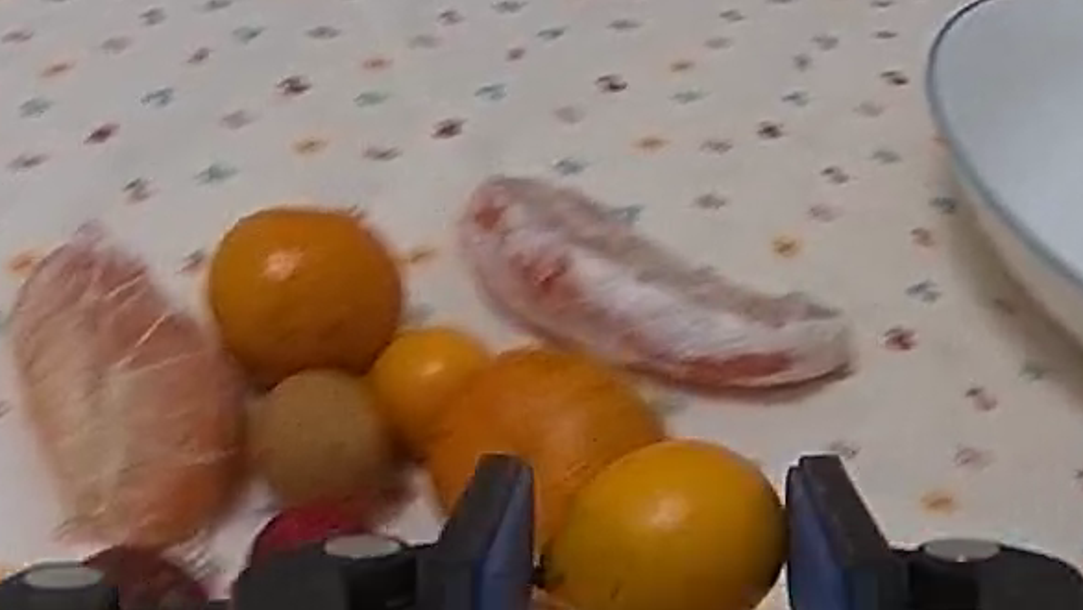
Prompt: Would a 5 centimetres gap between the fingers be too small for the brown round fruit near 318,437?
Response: No

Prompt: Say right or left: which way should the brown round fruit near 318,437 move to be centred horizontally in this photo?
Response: Right

